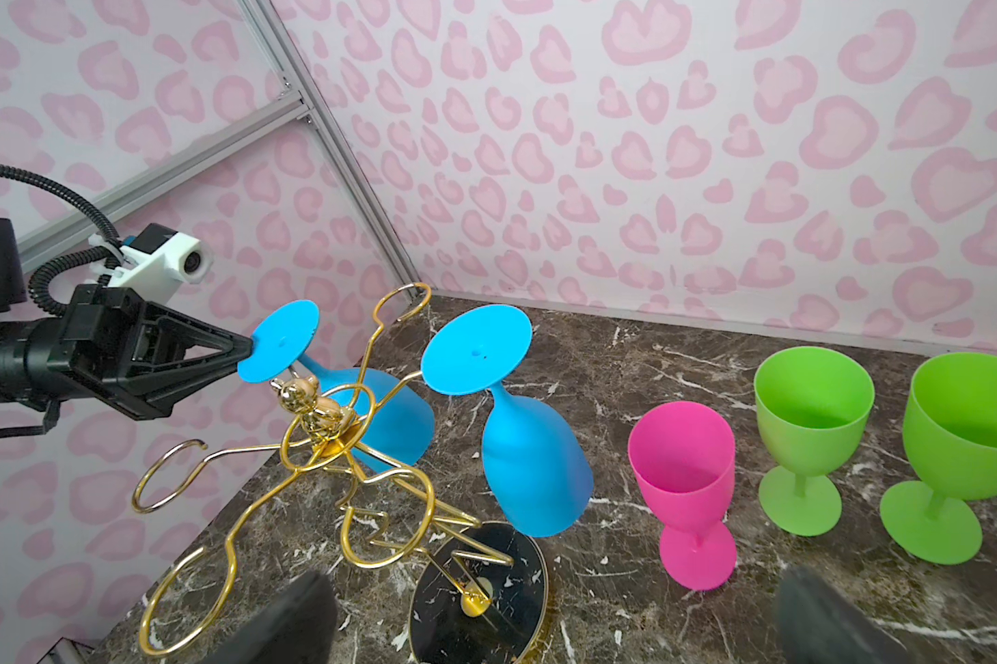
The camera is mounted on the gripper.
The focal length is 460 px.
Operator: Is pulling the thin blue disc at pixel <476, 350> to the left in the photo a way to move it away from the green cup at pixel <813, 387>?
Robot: yes
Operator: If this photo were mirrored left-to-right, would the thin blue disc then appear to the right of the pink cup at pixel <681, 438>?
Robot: yes
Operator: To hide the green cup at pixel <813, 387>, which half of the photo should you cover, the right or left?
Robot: right
